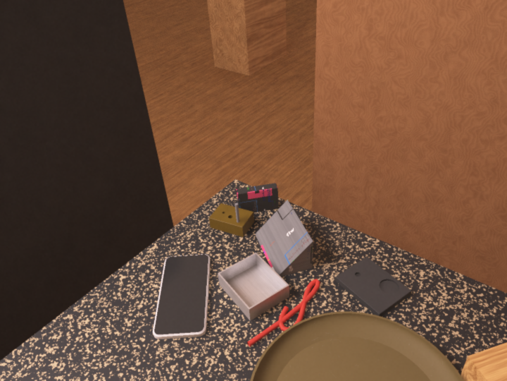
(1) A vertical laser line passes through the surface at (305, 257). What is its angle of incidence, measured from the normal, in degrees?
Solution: about 90 degrees
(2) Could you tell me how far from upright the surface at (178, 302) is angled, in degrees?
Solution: about 90 degrees
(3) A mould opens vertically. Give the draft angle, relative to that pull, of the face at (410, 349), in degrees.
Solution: about 63 degrees
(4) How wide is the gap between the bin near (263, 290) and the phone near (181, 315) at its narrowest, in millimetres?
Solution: about 15 millimeters
